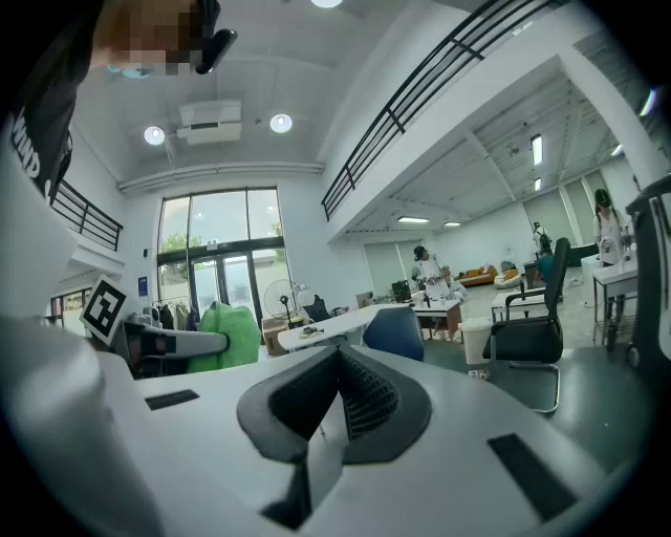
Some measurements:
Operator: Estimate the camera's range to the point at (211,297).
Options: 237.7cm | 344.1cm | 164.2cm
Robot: 344.1cm
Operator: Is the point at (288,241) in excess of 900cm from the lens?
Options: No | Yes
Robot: No
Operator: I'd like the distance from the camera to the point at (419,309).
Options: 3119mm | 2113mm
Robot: 2113mm
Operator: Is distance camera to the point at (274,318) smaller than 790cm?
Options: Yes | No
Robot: Yes
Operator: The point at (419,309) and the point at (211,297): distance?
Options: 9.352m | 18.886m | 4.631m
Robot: 4.631m
